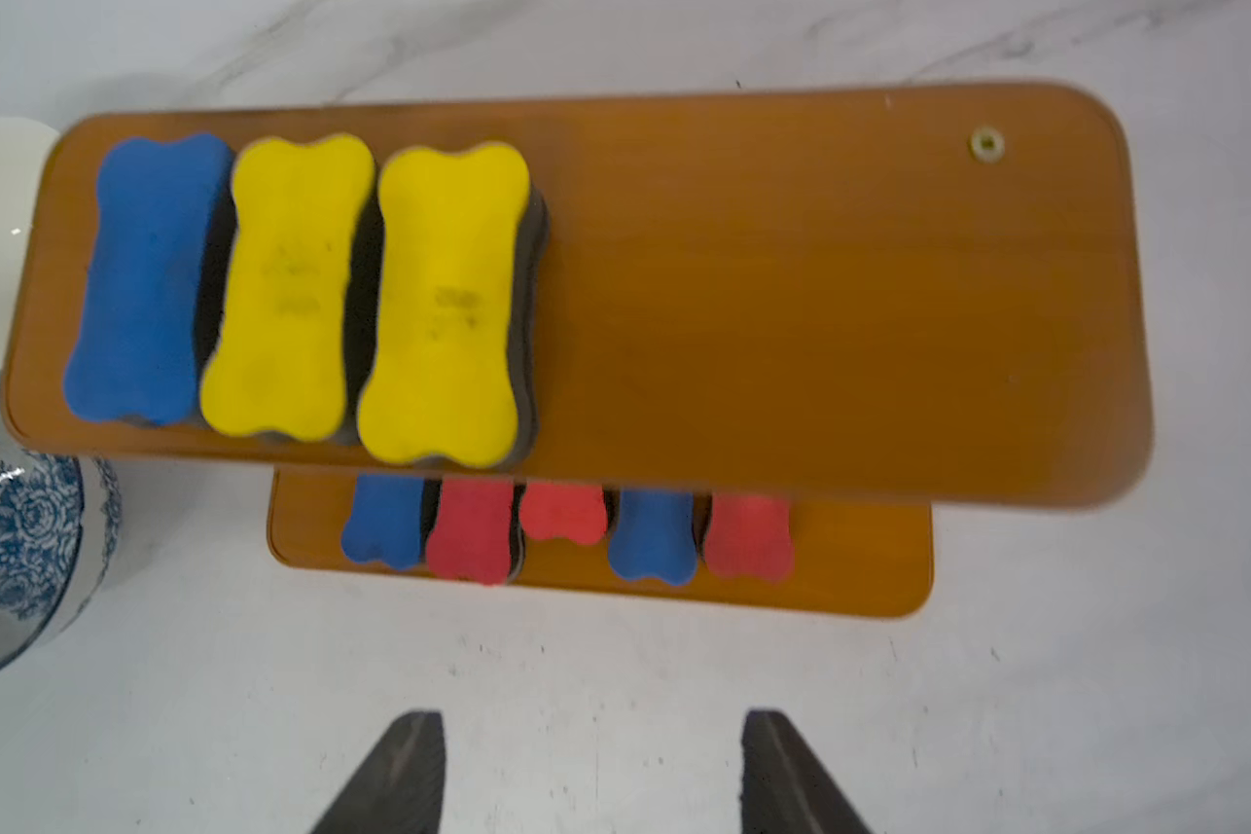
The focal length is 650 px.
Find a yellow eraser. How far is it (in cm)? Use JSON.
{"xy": [301, 187], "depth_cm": 16.4}
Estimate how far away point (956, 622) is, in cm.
27.1
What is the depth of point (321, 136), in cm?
18.9
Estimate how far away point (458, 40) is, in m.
0.364
